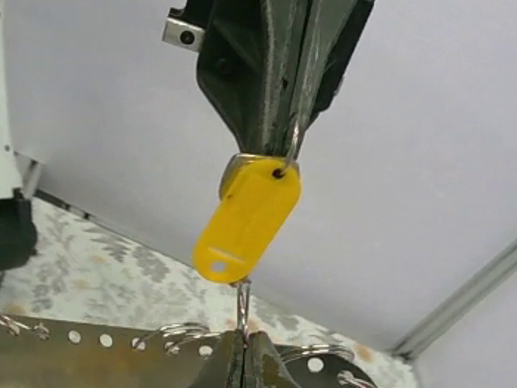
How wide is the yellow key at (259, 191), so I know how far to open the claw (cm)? 2.0
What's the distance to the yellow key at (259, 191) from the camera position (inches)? 7.0
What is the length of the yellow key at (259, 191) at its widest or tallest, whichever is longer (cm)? 4.4
